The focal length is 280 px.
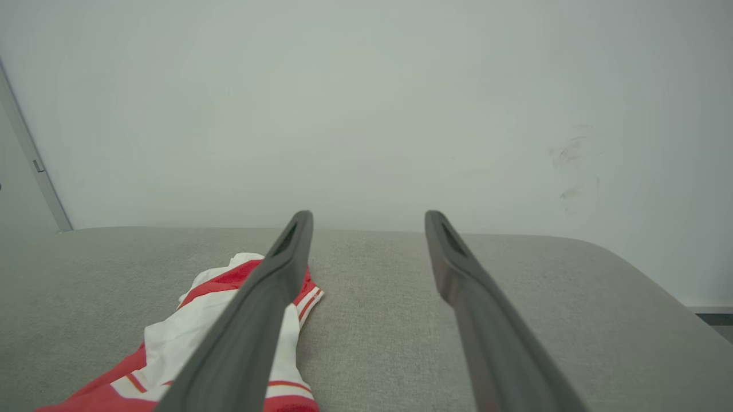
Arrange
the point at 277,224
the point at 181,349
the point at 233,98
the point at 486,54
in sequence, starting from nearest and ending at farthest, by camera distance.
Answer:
the point at 181,349
the point at 486,54
the point at 233,98
the point at 277,224

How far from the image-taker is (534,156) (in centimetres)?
60.0

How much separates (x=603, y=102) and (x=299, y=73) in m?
0.631

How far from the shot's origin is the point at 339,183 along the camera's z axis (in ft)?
2.209

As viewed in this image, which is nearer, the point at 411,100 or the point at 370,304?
the point at 370,304

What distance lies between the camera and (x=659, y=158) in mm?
568

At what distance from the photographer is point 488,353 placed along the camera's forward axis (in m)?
0.061

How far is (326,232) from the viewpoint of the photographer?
515mm

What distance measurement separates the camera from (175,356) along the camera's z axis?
0.209m

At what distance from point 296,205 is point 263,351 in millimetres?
658

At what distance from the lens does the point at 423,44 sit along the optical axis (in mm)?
552

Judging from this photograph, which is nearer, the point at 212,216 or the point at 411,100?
the point at 411,100

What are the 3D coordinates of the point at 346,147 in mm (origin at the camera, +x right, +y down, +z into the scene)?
(-44, -126, 640)

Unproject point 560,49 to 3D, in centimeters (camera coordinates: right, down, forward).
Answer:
(37.8, -29.7, 52.6)

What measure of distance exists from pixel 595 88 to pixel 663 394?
21.63 inches

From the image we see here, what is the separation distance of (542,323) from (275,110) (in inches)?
24.35

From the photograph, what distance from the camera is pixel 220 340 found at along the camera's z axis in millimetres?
60

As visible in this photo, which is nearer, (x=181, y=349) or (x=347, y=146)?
(x=181, y=349)

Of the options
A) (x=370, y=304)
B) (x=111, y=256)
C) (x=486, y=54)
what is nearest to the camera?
(x=370, y=304)

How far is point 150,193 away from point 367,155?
2.004ft

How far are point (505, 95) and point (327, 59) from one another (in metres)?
0.377

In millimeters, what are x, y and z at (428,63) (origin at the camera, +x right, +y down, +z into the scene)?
(128, -281, 562)

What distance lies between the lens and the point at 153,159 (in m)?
0.711
